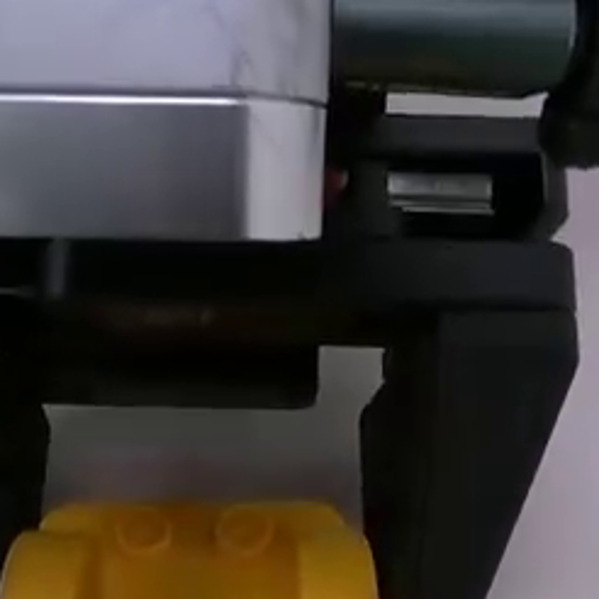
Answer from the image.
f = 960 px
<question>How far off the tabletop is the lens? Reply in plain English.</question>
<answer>It's 15.9cm up.</answer>
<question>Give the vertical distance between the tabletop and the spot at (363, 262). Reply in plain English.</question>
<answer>Its height is 7.8cm.</answer>
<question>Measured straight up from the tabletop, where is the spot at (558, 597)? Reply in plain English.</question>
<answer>Its height is 0.0cm.</answer>
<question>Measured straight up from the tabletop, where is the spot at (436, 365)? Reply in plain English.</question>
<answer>Its height is 6.9cm.</answer>
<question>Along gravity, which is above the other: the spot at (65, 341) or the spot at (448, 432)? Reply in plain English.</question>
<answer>The spot at (448, 432) is higher.</answer>
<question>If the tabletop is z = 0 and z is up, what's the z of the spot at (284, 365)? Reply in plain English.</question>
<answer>It's 3.2cm up.</answer>
